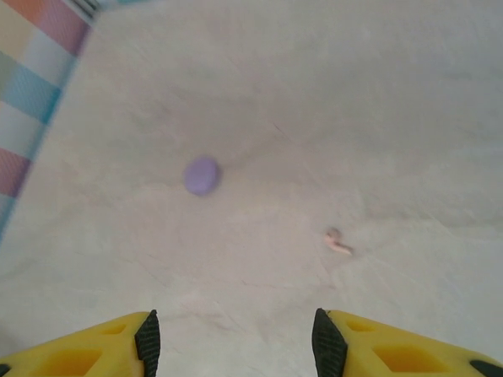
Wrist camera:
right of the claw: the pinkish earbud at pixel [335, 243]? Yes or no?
Yes.
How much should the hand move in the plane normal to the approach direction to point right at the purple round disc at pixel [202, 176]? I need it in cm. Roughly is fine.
4 centimetres left and 8 centimetres down.
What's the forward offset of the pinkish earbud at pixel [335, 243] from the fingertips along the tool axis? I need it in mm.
219 millimetres.
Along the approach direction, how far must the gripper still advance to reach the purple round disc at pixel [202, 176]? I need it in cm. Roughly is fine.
33 centimetres.
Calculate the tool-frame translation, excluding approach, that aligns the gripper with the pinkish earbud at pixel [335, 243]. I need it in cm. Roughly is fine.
11 centimetres right and 11 centimetres down.
